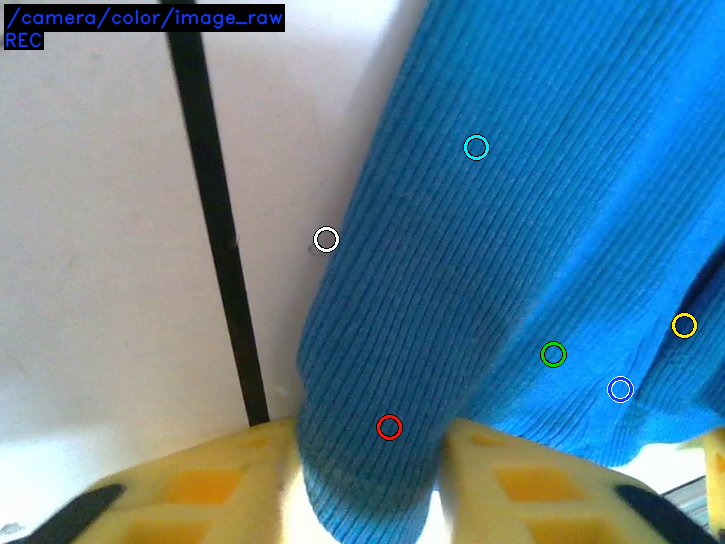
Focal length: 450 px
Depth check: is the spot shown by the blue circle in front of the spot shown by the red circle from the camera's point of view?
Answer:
no
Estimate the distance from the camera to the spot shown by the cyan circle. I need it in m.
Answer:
0.065m
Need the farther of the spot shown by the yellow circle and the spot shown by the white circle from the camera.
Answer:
the spot shown by the yellow circle
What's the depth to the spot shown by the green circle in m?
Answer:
0.091m
